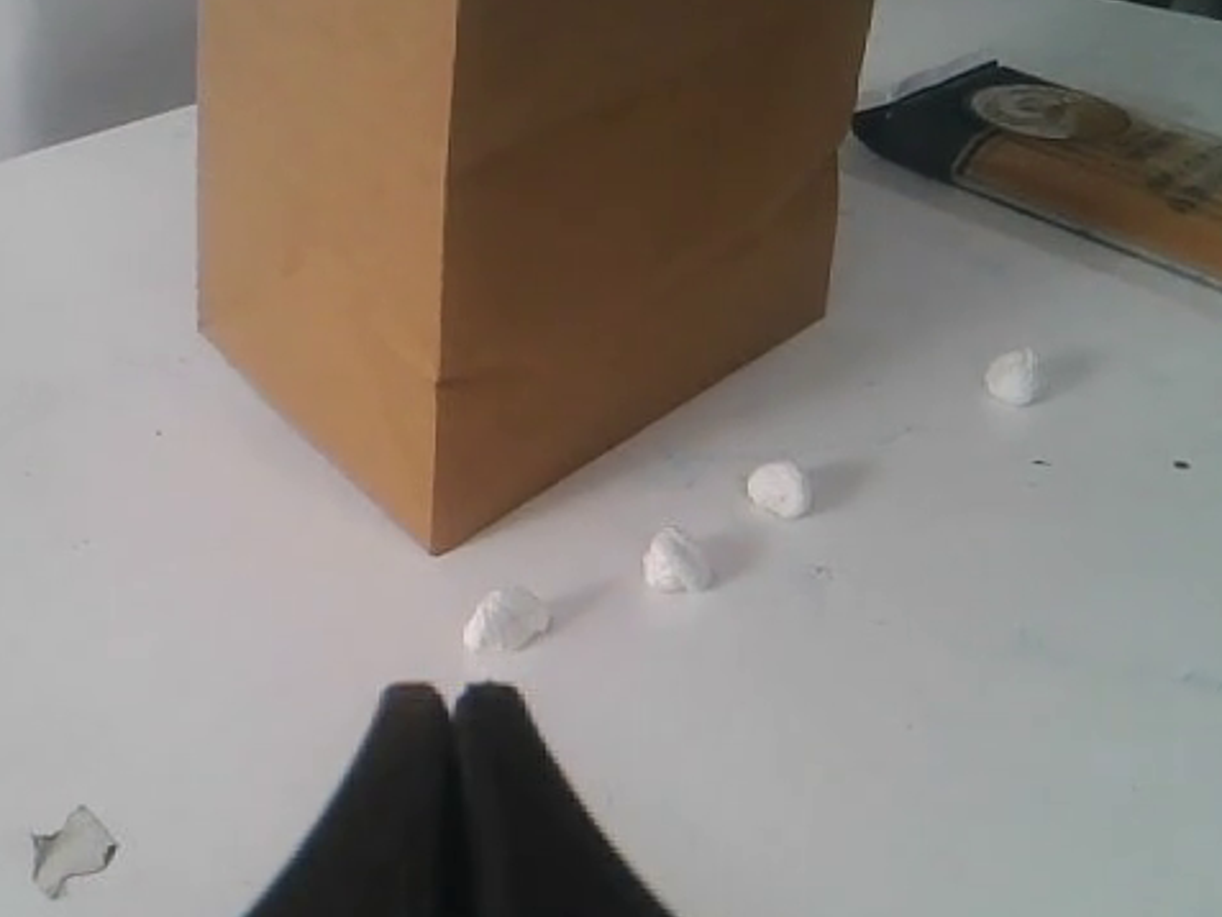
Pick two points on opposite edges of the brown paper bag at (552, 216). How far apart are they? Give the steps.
Physical size ≈ 23.3 cm
Edges: (201, 216), (833, 216)
Apparent size = 833 - 201 = 632 px
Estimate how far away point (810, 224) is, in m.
0.47
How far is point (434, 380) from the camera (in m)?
0.35
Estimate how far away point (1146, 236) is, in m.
0.51
